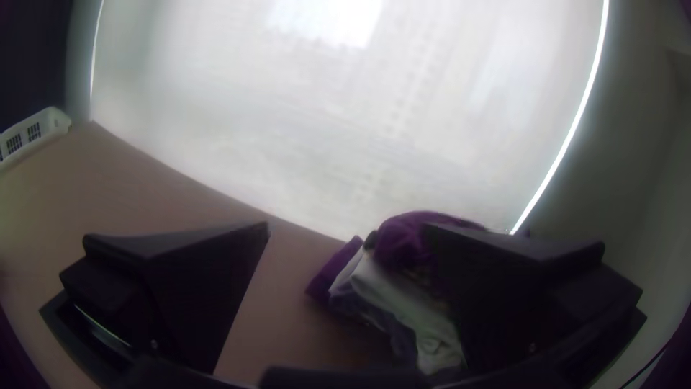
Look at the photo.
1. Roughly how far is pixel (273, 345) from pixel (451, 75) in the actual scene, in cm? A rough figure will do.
The estimated distance from pixel (451, 75) to pixel (273, 345) is 73cm.
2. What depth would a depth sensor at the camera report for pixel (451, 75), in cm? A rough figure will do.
Pixel (451, 75) is at a depth of 61cm.
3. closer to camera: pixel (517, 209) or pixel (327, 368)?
Looking at pixel (517, 209) and pixel (327, 368), what sits nearer the lens is pixel (327, 368).
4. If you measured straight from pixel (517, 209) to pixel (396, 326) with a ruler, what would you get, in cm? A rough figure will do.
From pixel (517, 209) to pixel (396, 326) it is 71cm.
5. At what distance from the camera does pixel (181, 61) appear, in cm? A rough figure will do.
Relative to the camera, pixel (181, 61) sits at a depth of 64cm.
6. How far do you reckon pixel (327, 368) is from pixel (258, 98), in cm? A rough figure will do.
The real-world distance between pixel (327, 368) and pixel (258, 98) is approximately 69cm.
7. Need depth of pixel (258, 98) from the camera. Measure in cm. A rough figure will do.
Seen from the camera, pixel (258, 98) lies at a depth of 69cm.
